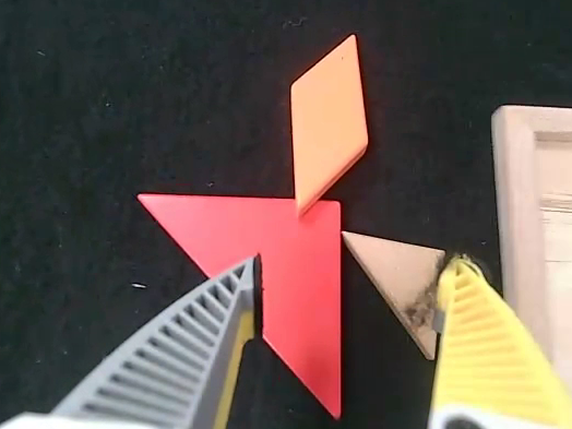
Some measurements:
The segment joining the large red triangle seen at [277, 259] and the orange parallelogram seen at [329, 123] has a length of 5 centimetres.
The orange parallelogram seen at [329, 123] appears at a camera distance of 17 centimetres.
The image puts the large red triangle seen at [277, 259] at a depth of 17 centimetres.
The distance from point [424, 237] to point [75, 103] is 14 centimetres.
